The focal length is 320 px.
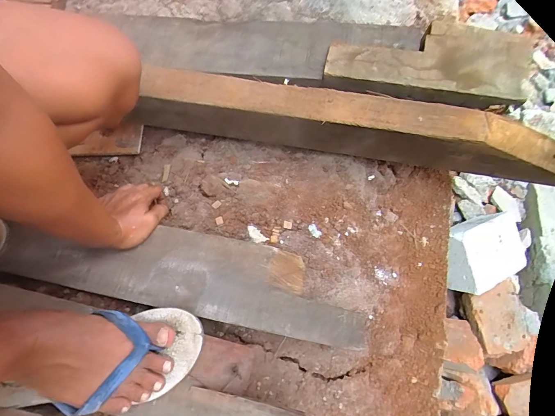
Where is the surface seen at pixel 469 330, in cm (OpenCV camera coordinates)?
(45.0, 28.6, 75.7)

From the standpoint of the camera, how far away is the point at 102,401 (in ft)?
1.170

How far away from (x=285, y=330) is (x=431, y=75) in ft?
1.525

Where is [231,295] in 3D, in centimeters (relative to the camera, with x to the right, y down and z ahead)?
(-6.4, 12.1, 44.9)

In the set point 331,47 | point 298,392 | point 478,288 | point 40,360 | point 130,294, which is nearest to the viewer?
point 40,360

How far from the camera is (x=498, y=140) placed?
51.8cm

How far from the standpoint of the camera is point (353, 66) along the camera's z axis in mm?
544

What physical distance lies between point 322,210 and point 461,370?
20.06 inches

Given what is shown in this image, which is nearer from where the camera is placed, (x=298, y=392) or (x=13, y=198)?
(x=13, y=198)

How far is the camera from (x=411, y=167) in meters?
0.711

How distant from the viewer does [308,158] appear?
2.238 feet

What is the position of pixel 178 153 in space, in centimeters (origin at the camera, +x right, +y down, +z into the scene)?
(-20.7, -11.5, 68.1)

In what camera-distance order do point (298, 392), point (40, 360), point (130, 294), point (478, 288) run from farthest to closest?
1. point (478, 288)
2. point (298, 392)
3. point (130, 294)
4. point (40, 360)

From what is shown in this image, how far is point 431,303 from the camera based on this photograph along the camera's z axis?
1.999 feet

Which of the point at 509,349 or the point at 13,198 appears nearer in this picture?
the point at 13,198

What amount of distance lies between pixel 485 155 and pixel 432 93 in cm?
13.7

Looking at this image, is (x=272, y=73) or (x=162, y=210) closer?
(x=162, y=210)

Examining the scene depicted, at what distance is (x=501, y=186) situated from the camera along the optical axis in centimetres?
102.0

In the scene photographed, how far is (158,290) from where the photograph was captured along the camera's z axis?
0.460 m

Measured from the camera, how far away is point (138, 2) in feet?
3.063

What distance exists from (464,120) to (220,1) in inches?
30.85

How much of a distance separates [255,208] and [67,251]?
30.6 cm

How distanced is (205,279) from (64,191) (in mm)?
212
